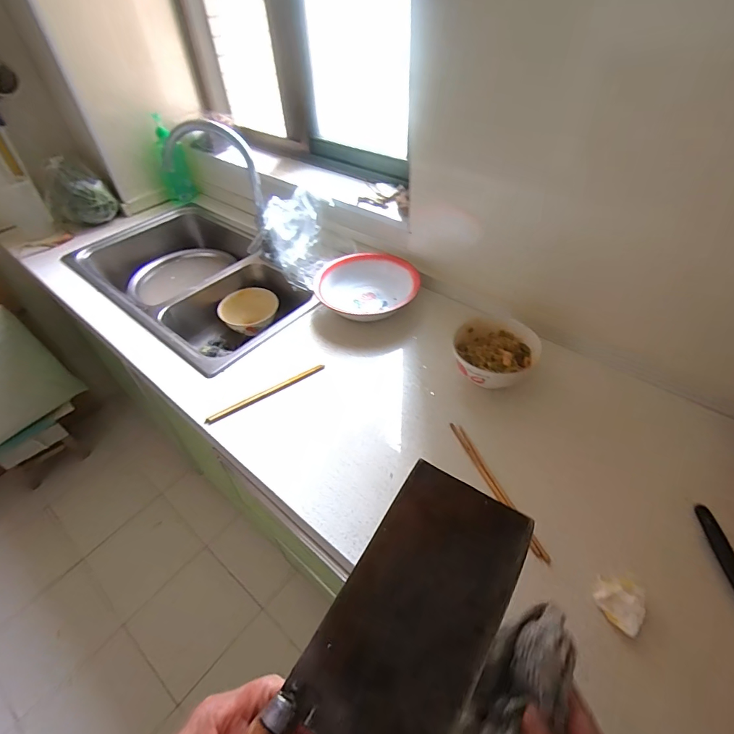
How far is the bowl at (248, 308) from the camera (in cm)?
119.4
